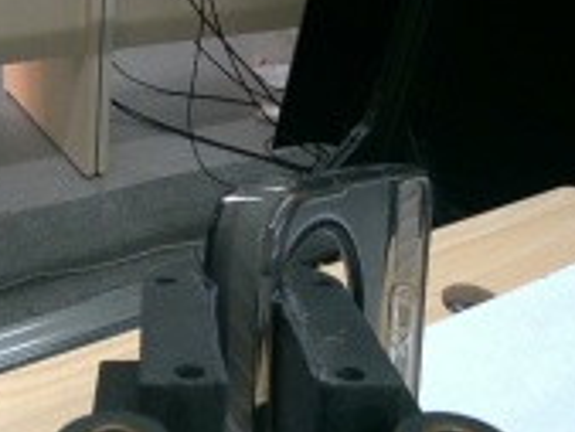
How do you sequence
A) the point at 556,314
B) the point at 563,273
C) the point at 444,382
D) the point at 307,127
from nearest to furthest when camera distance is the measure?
the point at 444,382, the point at 556,314, the point at 563,273, the point at 307,127

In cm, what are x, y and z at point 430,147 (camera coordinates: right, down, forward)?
(28.6, -13.7, 160.2)

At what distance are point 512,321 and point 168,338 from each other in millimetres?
471

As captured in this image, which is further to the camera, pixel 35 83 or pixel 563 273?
pixel 35 83

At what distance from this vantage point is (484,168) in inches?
59.26

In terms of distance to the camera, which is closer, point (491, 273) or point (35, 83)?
point (491, 273)

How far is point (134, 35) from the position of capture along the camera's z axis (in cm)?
167.7

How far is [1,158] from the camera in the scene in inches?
72.57

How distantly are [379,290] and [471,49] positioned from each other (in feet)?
4.61

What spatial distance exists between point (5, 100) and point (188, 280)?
218.4 cm

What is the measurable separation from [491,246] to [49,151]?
150.4cm

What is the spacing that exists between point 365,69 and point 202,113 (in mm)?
730

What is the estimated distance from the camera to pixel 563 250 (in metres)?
0.65

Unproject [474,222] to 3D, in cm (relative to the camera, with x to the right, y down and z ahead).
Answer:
(15.7, 0.7, 66.7)

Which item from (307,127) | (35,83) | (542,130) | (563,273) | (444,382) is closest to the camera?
(444,382)

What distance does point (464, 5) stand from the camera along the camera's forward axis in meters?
1.46

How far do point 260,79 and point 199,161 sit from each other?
0.44 m

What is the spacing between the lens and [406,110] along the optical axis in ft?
5.15

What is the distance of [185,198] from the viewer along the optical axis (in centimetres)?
182.3

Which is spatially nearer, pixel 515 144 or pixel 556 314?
pixel 556 314

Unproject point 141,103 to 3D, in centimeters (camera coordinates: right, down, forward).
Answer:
(-44.3, -33.6, 220.6)

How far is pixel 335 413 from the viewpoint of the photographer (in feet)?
0.25

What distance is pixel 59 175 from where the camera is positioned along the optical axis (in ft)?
5.96
